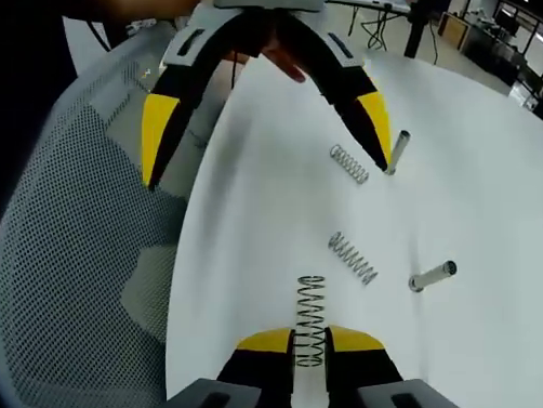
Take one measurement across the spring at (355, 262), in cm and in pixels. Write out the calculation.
Actual size ≈ 5.3 cm
Edges: (332, 237), (372, 280)
Size in pixels = √((372 − 332)² + (280 − 237)²) = 59 px
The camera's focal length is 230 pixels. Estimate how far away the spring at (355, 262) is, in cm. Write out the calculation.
Depth = focal length × actual size / size in pixels = 230 × 5.3 / 59 = 20.7 cm
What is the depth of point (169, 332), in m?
0.165
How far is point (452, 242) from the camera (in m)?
0.211
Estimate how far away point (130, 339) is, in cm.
15.9
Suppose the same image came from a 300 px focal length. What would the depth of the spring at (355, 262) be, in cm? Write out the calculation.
Depth = focal length × actual size / size in pixels = 300 × 5.3 / 59 = 26.9 cm
